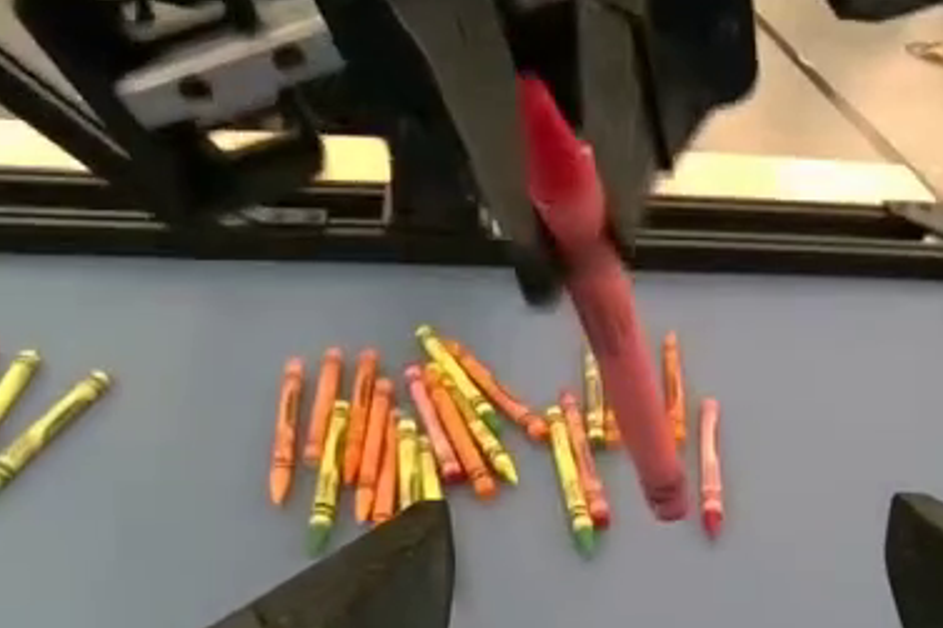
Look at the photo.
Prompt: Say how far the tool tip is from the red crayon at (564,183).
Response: ~0.049 m

